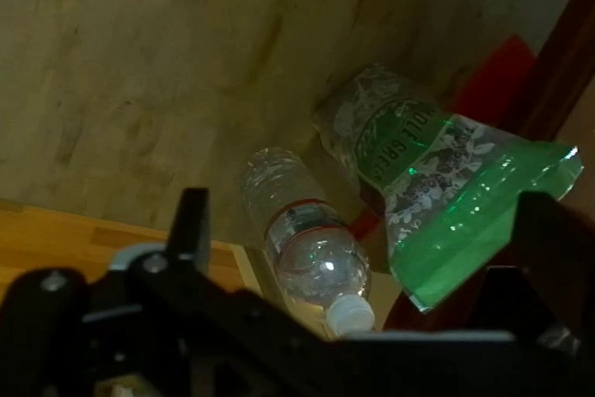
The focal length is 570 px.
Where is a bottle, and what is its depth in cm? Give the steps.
Location: (318, 259)
Edge pixels: (274, 268), (342, 222)
Apparent size = √((342 − 274)² + (268 − 222)²) = 82 px
Physical size ≈ 5.8 cm
Distance = focal length × physical size / apparent size = 570 × 5.8 / 82 = 40.3 cm
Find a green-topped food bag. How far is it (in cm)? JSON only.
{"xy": [442, 170], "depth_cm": 36.4}
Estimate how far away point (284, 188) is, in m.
0.440
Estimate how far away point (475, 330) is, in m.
0.446
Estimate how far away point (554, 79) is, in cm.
38.1
